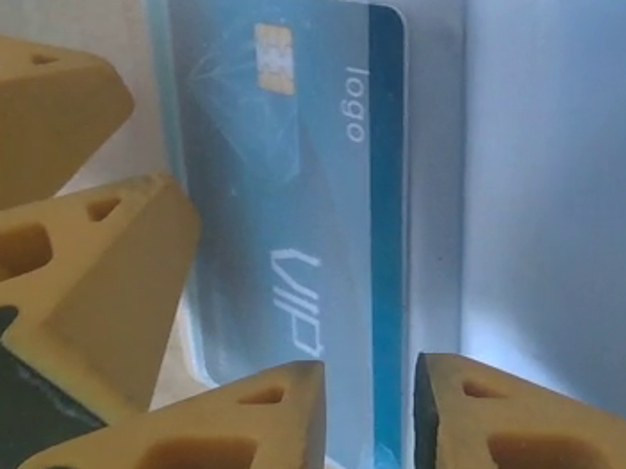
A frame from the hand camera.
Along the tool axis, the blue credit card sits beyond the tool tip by 3.7 cm.
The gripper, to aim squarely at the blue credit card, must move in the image up.
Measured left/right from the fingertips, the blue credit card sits 1.5 cm to the left.
